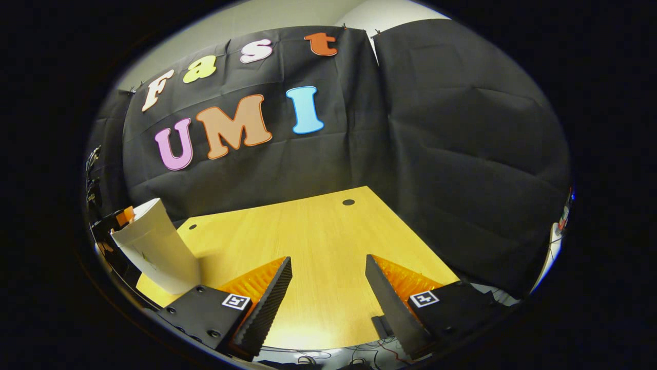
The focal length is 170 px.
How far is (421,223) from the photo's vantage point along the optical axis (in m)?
0.881

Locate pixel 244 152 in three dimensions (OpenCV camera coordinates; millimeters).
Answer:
(-373, -264, 716)

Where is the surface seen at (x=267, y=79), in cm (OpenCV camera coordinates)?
(-26.1, -65.8, 57.5)

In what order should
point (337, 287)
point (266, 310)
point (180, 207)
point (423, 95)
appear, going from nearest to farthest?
1. point (266, 310)
2. point (337, 287)
3. point (423, 95)
4. point (180, 207)

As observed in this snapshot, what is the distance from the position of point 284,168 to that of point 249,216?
1.015ft

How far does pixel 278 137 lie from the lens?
2.383ft

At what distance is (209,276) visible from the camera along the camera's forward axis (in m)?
0.384

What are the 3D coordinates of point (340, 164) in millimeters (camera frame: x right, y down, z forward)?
(92, -213, 850)

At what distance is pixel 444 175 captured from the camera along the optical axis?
64.3cm

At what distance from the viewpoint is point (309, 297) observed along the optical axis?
1.071 feet

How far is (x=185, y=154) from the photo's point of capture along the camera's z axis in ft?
2.058

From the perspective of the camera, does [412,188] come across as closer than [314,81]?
No

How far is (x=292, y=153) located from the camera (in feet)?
2.540

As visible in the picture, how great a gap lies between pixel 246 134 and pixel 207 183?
0.352m

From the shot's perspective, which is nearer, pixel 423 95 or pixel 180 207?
pixel 423 95

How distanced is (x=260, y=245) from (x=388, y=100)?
1026 mm

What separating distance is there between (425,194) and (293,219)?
699 millimetres

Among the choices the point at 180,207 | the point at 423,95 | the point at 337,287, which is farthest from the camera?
the point at 180,207

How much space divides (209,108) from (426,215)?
131.8 cm

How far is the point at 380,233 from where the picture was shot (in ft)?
1.692

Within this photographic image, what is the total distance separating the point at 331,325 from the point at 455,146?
32.77 inches

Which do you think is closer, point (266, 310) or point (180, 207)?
point (266, 310)

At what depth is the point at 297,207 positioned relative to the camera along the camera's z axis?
0.762 meters
